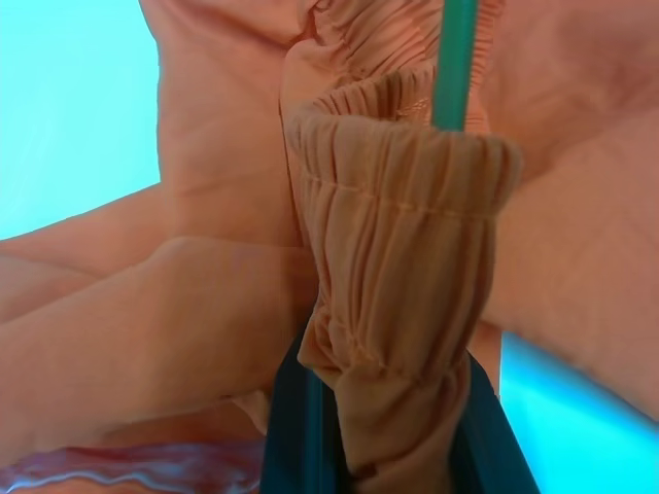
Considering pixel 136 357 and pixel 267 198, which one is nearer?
pixel 136 357

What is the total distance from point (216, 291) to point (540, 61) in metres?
0.11

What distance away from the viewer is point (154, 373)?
0.08 m

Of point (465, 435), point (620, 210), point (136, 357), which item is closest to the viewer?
point (465, 435)

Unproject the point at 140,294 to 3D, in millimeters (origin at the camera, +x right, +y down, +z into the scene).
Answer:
(-40, 9, 85)

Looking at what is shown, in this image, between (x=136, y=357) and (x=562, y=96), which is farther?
(x=562, y=96)

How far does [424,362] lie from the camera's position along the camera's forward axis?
0.06 meters

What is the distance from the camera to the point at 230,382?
0.262 feet

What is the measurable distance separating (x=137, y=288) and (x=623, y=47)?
0.15 m

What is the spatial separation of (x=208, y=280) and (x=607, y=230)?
0.10m

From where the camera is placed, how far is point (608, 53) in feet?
0.39

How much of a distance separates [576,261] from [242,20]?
124mm

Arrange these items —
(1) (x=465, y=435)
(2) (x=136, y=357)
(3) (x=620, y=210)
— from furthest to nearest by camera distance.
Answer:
(3) (x=620, y=210), (2) (x=136, y=357), (1) (x=465, y=435)

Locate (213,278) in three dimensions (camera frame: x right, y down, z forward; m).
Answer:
(-0.025, 0.006, 0.087)

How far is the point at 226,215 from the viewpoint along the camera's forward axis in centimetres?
11.0

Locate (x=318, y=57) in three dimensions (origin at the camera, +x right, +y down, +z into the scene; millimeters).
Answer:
(-4, -58, 121)

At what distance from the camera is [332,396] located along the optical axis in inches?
2.46

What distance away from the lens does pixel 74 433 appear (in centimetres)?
8.1

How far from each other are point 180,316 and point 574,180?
0.11 metres

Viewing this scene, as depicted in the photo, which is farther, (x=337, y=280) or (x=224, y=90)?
(x=224, y=90)

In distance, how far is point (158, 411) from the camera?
7.8 centimetres

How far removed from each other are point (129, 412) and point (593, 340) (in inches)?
4.12

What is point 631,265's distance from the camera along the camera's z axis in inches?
4.09
